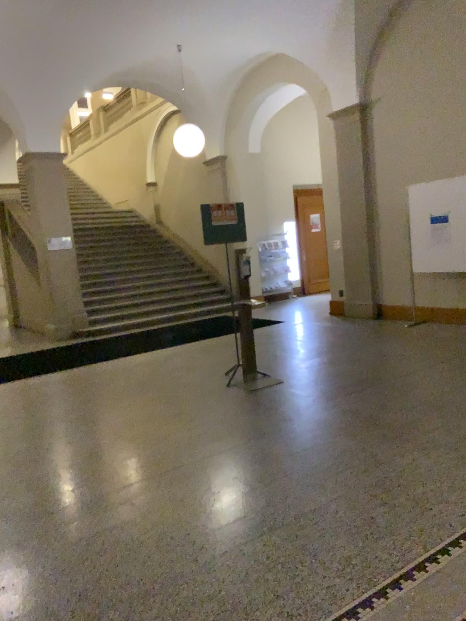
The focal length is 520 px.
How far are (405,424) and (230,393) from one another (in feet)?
5.64

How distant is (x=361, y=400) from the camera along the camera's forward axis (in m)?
4.22

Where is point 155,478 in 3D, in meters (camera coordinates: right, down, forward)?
(-0.47, 1.07, 3.18)

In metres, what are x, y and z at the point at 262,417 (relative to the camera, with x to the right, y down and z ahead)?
(0.24, 0.90, 4.10)

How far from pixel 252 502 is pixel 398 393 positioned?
6.50 ft

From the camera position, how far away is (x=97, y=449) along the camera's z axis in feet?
12.3

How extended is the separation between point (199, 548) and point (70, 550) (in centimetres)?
62

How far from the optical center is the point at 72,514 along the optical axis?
282 cm

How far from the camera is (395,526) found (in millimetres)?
2406

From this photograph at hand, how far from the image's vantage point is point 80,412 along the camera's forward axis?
4695mm

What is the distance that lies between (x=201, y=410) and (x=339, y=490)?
6.02 feet

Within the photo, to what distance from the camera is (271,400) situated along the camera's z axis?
4.48 m

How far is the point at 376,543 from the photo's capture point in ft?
7.50

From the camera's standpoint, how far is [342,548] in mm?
2275

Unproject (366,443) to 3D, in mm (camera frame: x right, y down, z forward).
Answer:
(876, 913, 3373)

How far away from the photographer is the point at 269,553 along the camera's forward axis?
2.30 metres

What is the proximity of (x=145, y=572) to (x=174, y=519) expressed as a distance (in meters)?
0.44
